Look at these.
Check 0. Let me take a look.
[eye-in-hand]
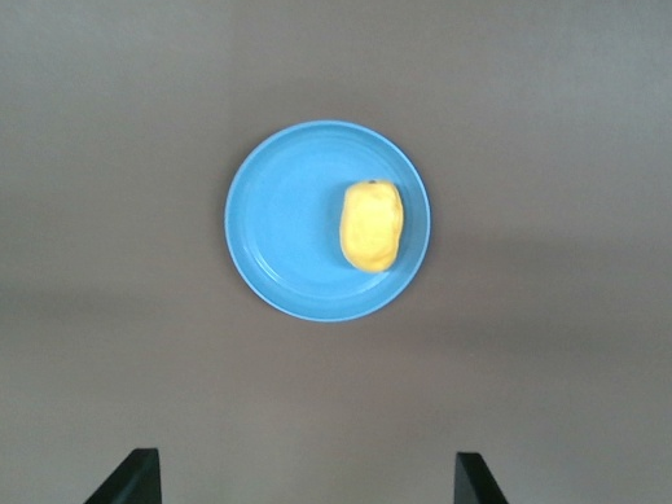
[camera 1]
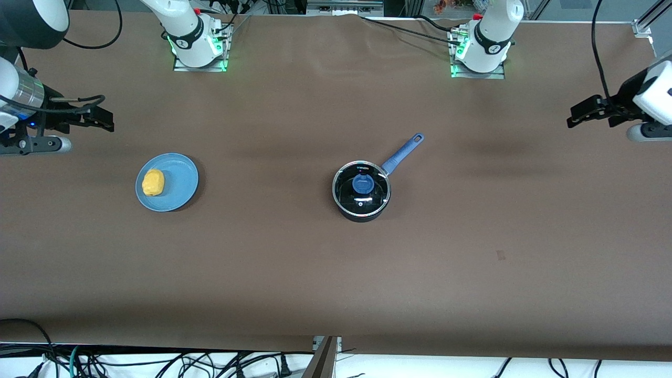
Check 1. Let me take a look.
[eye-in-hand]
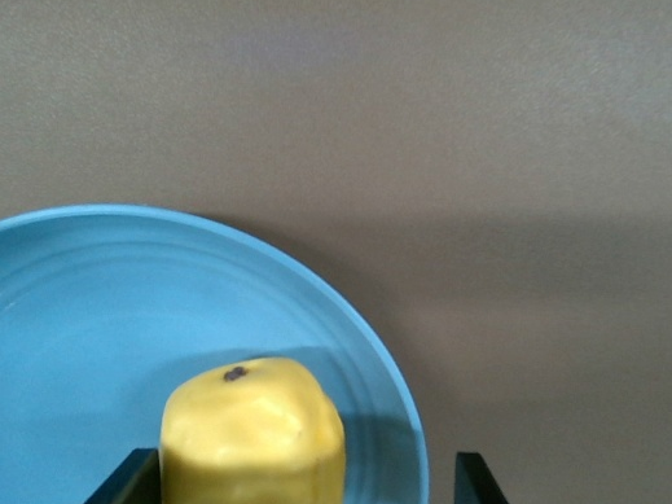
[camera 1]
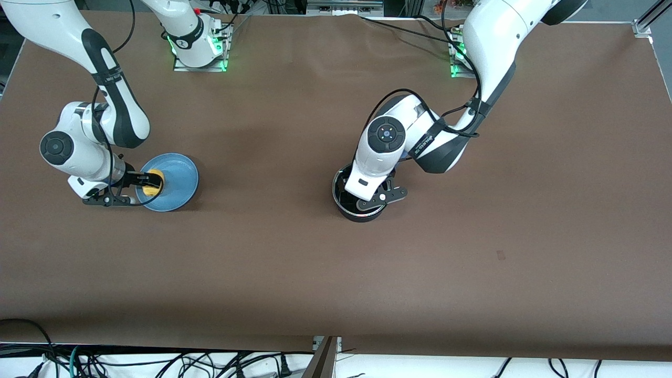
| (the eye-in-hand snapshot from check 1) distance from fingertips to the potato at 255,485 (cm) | 2.7 |
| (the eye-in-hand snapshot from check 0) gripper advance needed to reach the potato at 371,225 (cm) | 30.8 |
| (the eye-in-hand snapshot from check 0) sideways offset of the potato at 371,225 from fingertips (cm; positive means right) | 3.7 |
